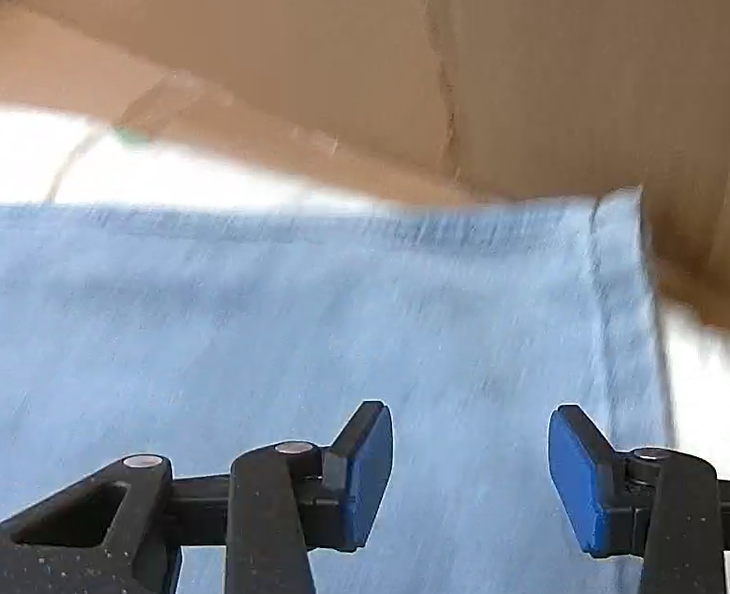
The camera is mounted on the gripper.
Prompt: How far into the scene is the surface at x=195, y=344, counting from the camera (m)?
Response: 0.234 m

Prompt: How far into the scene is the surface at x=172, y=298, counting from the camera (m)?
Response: 0.247 m

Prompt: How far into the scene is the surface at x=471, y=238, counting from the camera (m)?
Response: 0.236 m

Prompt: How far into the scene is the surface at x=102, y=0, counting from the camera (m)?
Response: 0.422 m

